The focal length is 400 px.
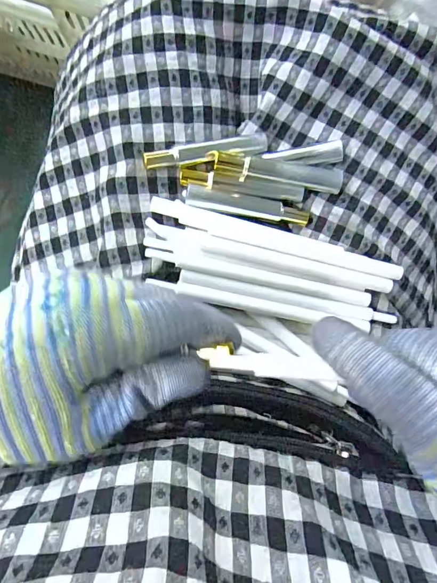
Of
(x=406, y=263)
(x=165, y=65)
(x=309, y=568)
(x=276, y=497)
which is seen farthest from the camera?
(x=406, y=263)

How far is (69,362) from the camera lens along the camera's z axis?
148 millimetres

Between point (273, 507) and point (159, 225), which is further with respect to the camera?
point (159, 225)

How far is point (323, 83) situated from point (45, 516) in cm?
28.8

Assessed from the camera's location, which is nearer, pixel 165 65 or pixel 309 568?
pixel 309 568

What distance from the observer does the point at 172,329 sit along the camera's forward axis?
16.6 centimetres

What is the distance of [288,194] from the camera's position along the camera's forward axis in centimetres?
28.2

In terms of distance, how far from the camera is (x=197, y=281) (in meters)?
0.267

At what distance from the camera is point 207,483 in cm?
17.0

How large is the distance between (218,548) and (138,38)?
11.54 inches

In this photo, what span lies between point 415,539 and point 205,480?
0.093 metres

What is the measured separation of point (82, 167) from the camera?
0.920ft

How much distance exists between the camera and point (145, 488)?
15.6 cm

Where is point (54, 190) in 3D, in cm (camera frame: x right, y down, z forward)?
(-11.8, -7.3, 28.6)

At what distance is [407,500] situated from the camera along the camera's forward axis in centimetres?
18.6

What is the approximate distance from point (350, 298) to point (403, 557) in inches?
6.21

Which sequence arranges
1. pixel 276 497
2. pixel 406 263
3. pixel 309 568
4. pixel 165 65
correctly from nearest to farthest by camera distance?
pixel 309 568
pixel 276 497
pixel 165 65
pixel 406 263

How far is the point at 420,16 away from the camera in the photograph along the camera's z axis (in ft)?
1.469

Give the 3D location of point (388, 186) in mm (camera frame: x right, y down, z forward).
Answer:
(122, -75, 286)

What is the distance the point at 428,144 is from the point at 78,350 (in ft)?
0.898

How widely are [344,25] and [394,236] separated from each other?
0.145 m

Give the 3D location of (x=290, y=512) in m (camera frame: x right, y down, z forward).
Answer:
(0.029, 0.091, 0.164)

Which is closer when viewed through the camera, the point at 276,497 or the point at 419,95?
the point at 276,497
